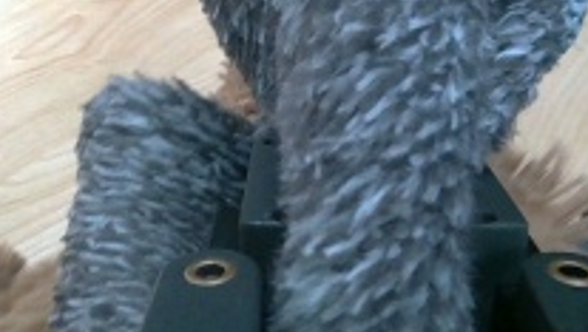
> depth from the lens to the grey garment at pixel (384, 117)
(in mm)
73 millimetres
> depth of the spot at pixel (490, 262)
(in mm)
82 millimetres
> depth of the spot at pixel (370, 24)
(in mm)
77 millimetres
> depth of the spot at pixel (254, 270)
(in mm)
79 millimetres
